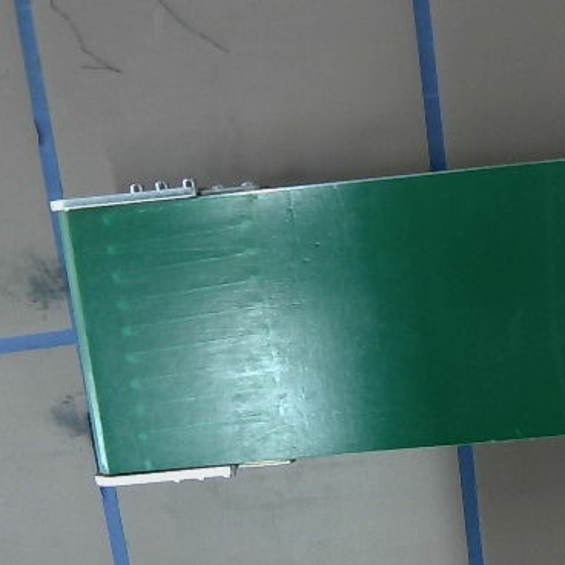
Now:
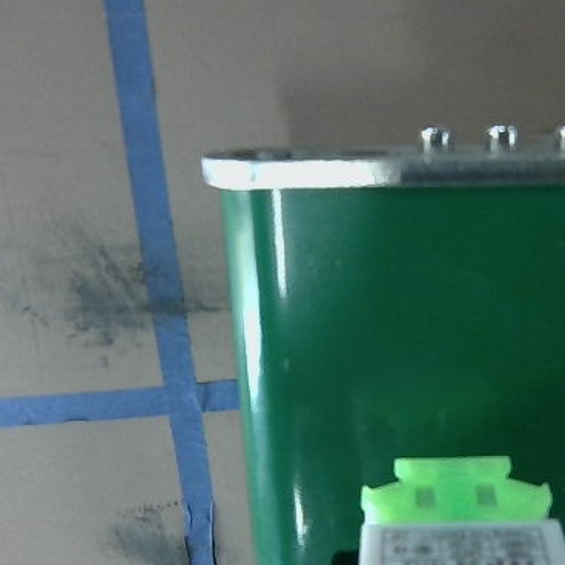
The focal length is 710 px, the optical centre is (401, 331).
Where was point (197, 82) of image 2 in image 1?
[79, 184]
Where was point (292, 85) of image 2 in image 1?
[120, 182]
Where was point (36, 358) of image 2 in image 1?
[14, 317]
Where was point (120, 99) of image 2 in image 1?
[47, 194]
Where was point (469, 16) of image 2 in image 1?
[193, 145]
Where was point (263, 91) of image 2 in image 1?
[107, 185]
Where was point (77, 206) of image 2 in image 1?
[31, 243]
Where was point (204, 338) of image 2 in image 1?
hidden
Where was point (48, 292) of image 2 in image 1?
[19, 284]
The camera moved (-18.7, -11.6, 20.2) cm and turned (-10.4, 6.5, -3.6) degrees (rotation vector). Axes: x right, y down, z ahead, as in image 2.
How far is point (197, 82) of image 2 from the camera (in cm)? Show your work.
Same point in image 1: (79, 184)
Lens distortion: small
Corrected for the turn = (79, 184) rotated by (10.4, -6.5, 3.6) degrees = (-32, 3)
Shift in x = -32 - 197 = -229 px
Pixels from centre = -32 - 401 = -433 px
Depth = (focal length · move right - pixels from centre · move ahead) / shift = (710 · (-18.7) - (-433) · 20.2) / (-229) = (-13277 - (-8746.6)) / (-229) = -4530.4 / (-229) = 19.8 cm
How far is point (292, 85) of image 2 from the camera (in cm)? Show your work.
Same point in image 1: (120, 182)
Lens distortion: small
Corrected for the turn = (120, 182) rotated by (10.4, -6.5, 3.6) degrees = (16, 5)
Shift in x = 16 - 292 = -276 px
Pixels from centre = 16 - 401 = -385 px
Depth = (focal length · move right - pixels from centre · move ahead) / shift = (710 · (-18.7) - (-385) · 20.2) / (-276) = (-13277 - (-7777)) / (-276) = -5500 / (-276) = 19.9 cm
